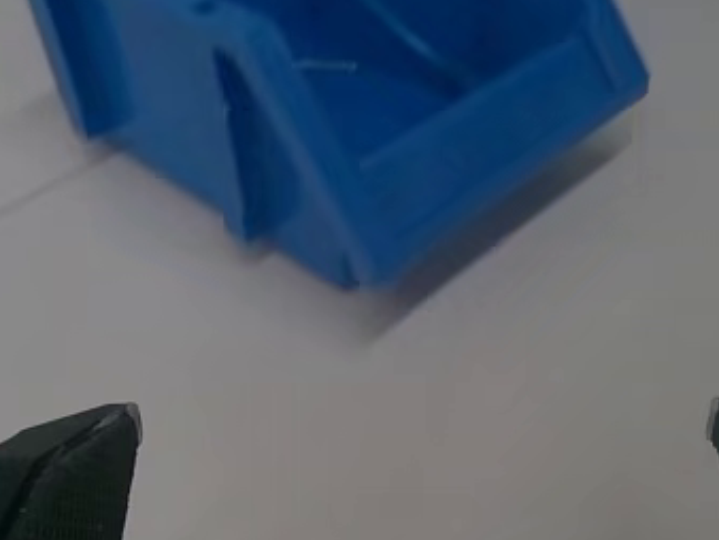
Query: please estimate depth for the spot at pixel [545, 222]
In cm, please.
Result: Somewhere near 26.4 cm.
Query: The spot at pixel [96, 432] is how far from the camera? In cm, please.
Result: Roughly 9.1 cm from the viewpoint.
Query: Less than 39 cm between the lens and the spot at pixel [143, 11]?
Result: Yes.
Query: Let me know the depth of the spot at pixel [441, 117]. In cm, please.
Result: Roughly 22.5 cm from the viewpoint.
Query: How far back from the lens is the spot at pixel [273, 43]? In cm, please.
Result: Estimated at 20.2 cm.
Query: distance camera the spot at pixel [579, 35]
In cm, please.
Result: Somewhere near 25.5 cm.
